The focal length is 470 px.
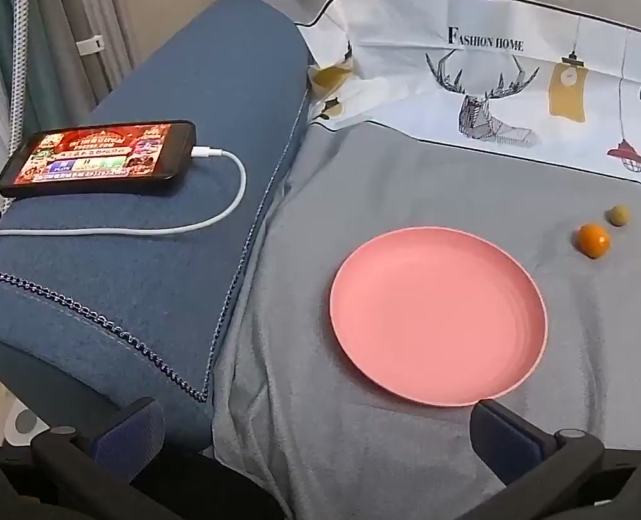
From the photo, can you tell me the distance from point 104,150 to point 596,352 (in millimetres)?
471

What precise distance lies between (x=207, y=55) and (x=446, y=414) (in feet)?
1.494

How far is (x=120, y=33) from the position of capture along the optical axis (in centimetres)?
91.8

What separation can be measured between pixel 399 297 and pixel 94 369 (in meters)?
0.286

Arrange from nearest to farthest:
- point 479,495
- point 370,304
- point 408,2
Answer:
point 479,495
point 370,304
point 408,2

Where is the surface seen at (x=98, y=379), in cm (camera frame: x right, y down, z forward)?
(-13.1, 6.9, 25.0)

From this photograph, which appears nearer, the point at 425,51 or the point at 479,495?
the point at 479,495

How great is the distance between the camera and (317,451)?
1.135ft

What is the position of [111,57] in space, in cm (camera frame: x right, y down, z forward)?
(-45.3, -44.8, 89.4)

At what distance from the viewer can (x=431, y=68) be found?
0.712 meters

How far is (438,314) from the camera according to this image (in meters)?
0.429

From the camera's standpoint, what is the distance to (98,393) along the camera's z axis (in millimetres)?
250

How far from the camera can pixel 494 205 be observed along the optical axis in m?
0.538

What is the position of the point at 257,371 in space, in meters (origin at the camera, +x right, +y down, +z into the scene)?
(-0.052, 0.091, 0.378)

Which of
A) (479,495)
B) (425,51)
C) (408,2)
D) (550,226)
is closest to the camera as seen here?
(479,495)

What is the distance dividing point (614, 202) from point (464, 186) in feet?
0.705

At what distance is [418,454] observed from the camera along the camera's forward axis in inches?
13.43

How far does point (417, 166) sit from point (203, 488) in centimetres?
45.1

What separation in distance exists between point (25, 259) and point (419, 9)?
0.648 m

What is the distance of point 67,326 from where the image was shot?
254 millimetres

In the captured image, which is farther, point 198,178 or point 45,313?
point 198,178

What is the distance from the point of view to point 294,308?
425 millimetres
